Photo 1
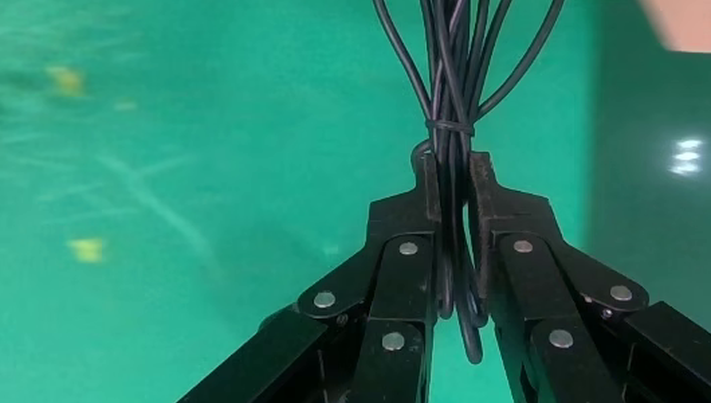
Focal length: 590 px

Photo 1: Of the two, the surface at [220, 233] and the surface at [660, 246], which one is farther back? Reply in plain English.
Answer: Ranking the surface at [220, 233] and the surface at [660, 246] by depth, the farther comes out as the surface at [660, 246].
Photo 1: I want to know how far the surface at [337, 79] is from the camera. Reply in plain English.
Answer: From where the picture was taken, the surface at [337, 79] is about 0.317 meters away.
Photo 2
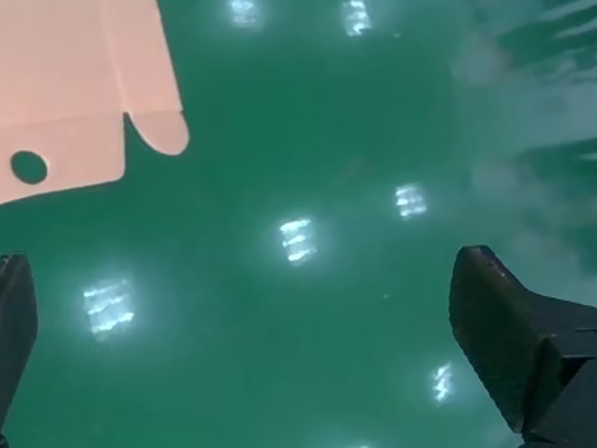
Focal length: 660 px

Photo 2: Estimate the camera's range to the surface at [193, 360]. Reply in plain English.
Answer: The distance from the camera to the surface at [193, 360] is 0.548 meters.
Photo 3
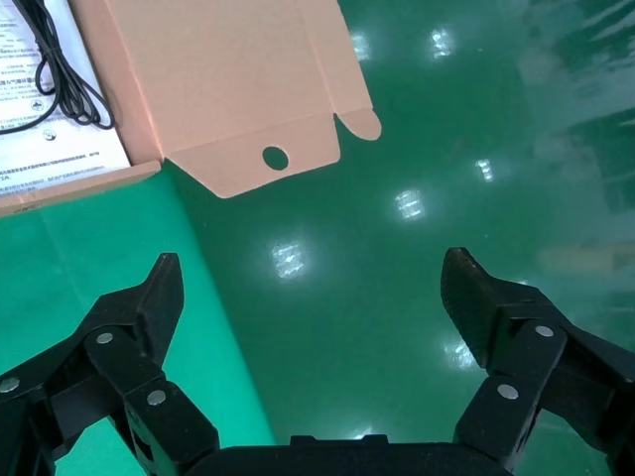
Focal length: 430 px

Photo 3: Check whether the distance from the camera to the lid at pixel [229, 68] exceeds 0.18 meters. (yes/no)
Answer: Yes.
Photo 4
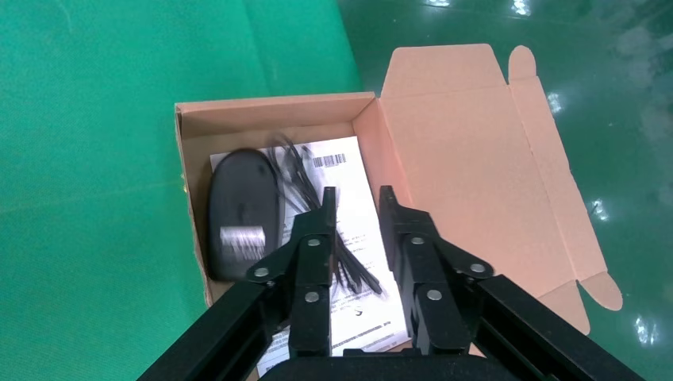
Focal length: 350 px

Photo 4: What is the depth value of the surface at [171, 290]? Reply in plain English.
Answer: The camera's distance to the surface at [171, 290] comes out to 0.253 meters.
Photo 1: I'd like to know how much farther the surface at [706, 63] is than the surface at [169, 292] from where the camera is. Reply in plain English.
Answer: The distance from the camera to the surface at [706, 63] exceeds that to the surface at [169, 292] by 0.145 meters.
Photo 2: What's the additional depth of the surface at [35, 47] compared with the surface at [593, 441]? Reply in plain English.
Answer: The surface at [35, 47] is more remote from the camera than the surface at [593, 441] by 0.284 meters.
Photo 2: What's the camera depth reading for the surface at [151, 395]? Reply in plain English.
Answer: The surface at [151, 395] appears at a camera distance of 0.503 meters.
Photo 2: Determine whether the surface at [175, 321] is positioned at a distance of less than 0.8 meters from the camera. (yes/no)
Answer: Yes.
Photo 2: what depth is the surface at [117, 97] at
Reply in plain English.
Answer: From the lens, the surface at [117, 97] is about 0.412 meters away.
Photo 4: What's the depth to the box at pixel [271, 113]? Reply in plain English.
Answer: From where the picture was taken, the box at pixel [271, 113] is about 0.279 meters away.
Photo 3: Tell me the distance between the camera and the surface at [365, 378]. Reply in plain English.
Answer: Seen from the camera, the surface at [365, 378] lies at a depth of 0.472 meters.
